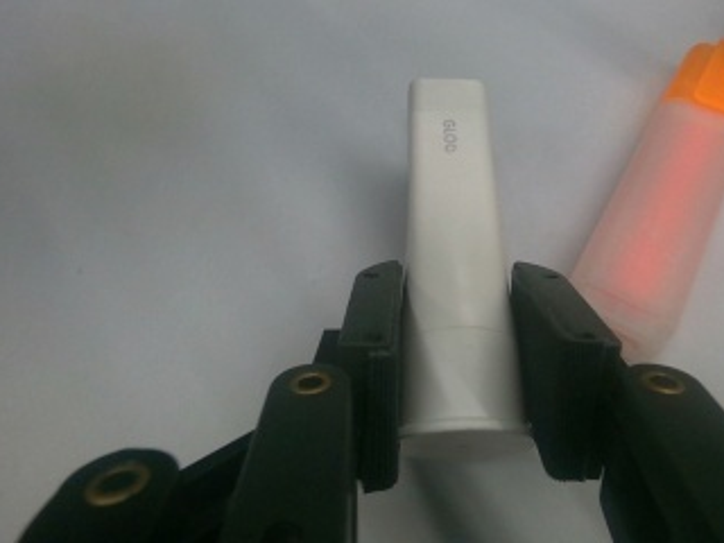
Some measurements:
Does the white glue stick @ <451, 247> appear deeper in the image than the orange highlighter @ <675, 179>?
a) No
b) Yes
a
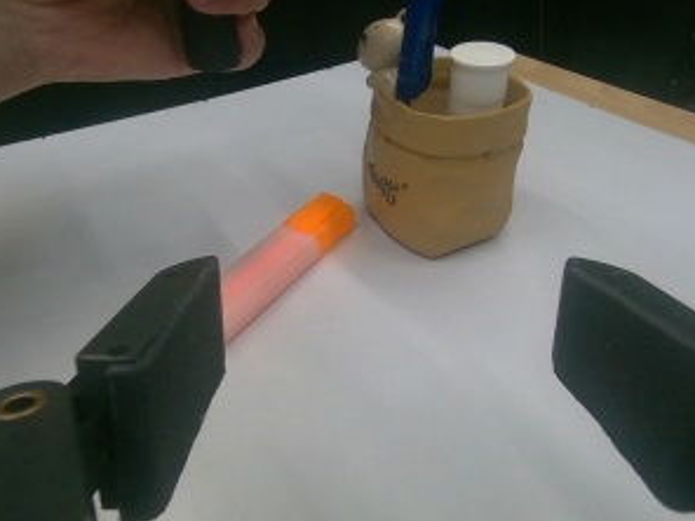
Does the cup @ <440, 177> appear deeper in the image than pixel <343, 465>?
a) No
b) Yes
b
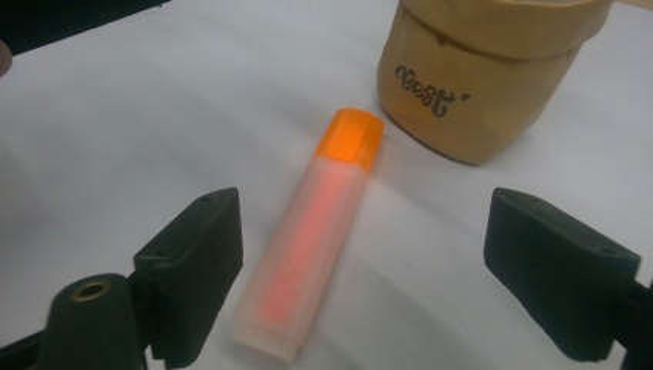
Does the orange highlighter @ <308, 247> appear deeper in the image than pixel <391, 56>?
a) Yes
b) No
b
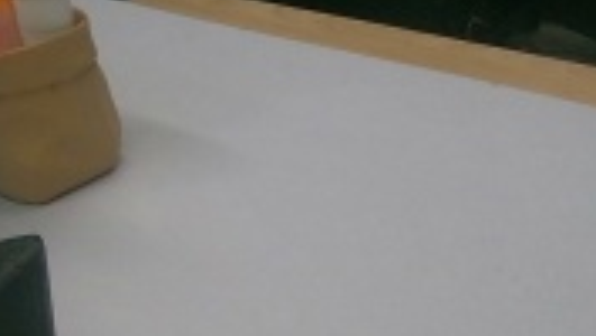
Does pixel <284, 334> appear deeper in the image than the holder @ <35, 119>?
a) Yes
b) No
b
